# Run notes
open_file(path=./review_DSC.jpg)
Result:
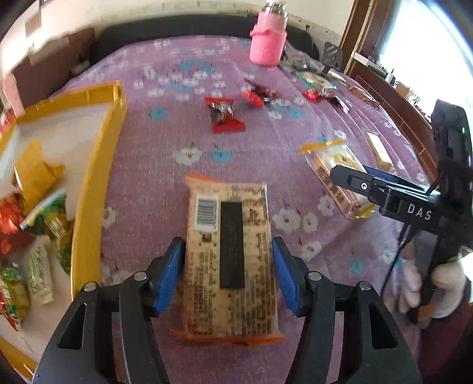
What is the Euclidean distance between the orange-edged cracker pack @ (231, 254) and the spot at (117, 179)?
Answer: distance from the orange-edged cracker pack @ (231, 254) to the spot at (117, 179) is roughly 4.7 inches
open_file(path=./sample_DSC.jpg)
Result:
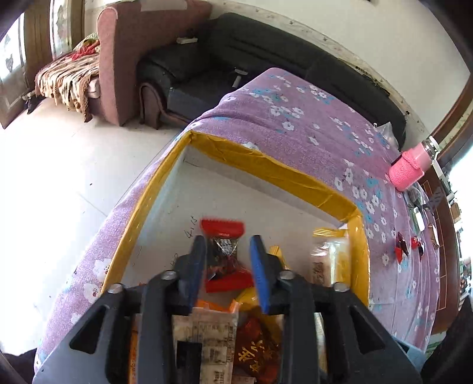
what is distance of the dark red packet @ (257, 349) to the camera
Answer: The camera is separated from the dark red packet @ (257, 349) by 3.8 inches.
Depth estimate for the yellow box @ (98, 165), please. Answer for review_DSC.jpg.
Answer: From the lens, the yellow box @ (98, 165) is about 4.4 inches away.
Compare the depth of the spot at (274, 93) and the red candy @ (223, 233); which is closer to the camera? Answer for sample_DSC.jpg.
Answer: From the camera's viewpoint, the closer of the spot at (274, 93) and the red candy @ (223, 233) is the red candy @ (223, 233).
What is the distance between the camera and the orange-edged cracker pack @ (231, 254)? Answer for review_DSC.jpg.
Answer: The range from the camera to the orange-edged cracker pack @ (231, 254) is 4.1 inches.
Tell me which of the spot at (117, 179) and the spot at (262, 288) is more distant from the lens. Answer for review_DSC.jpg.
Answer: Between the spot at (117, 179) and the spot at (262, 288), the object deeper in the scene is the spot at (117, 179).
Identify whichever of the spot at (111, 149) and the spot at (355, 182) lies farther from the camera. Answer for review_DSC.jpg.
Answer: Between the spot at (111, 149) and the spot at (355, 182), the greater distance from the camera belongs to the spot at (111, 149).
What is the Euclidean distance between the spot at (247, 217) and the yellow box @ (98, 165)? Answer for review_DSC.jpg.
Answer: The actual distance between the spot at (247, 217) and the yellow box @ (98, 165) is close to 4.6 inches.
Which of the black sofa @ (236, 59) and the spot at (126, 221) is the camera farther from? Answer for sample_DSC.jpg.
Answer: Between the spot at (126, 221) and the black sofa @ (236, 59), the one that lies farther from the camera is the black sofa @ (236, 59).
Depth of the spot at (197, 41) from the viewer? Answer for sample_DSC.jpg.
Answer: Seen from the camera, the spot at (197, 41) lies at a depth of 40.7 inches.
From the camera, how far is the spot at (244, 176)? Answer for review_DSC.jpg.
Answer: From the lens, the spot at (244, 176) is about 6.5 inches away.
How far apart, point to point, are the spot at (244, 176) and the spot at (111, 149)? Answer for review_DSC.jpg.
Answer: The distance from the spot at (244, 176) to the spot at (111, 149) is 5.1 inches.
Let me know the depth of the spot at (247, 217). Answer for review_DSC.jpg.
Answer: The camera's distance to the spot at (247, 217) comes out to 4.6 inches.
